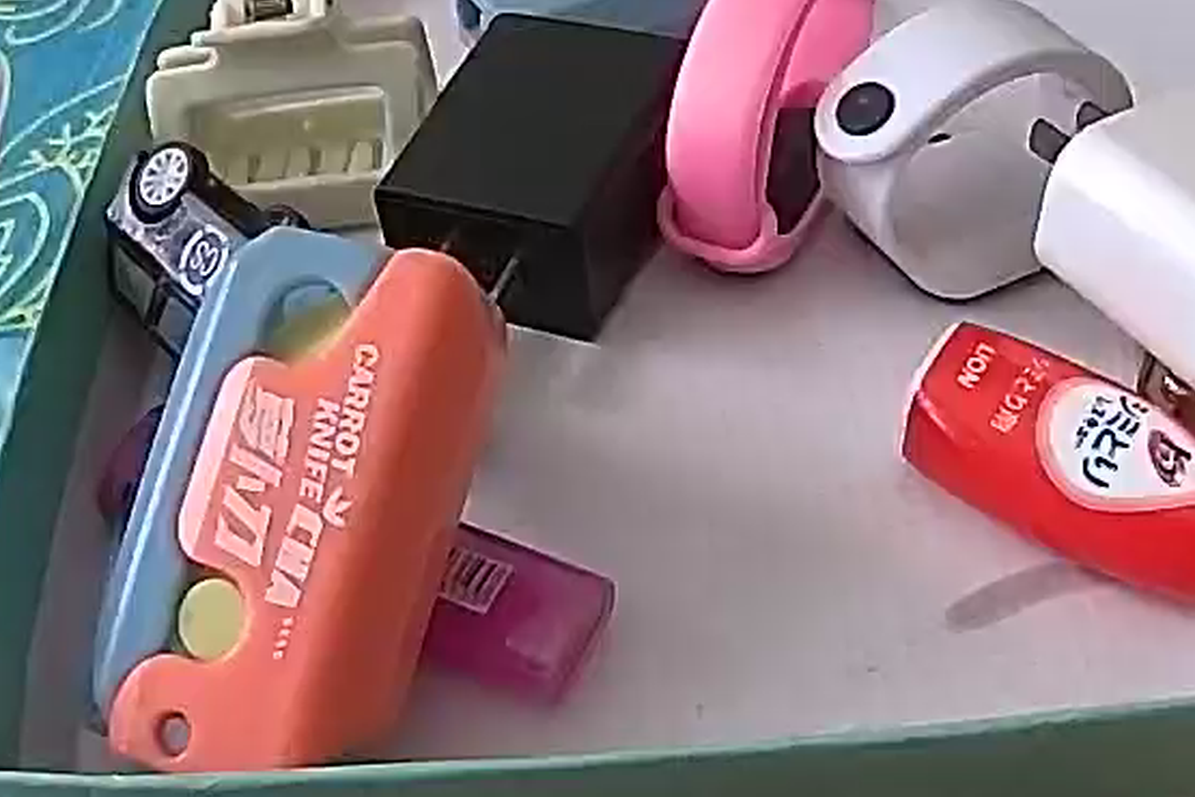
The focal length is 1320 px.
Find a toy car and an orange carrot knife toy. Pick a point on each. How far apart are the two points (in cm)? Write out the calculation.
Toy car: pixel (179, 220), depth ≈ 19.2 cm
Orange carrot knife toy: pixel (308, 511), depth ≈ 15.1 cm
Difference across the image ≈ 5.6 cm
Depth difference = 19.2 - 15.1 = 4.1 cm
Distance = √(difference across the image² + depth difference²) = √(5.6² + 4.1²) = 6.9 cm
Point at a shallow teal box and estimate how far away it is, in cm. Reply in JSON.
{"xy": [621, 795], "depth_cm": 14.4}
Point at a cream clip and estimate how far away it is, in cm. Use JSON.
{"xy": [287, 102], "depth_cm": 22.1}
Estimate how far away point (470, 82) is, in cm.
21.7
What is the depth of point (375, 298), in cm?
15.3
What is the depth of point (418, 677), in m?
0.176
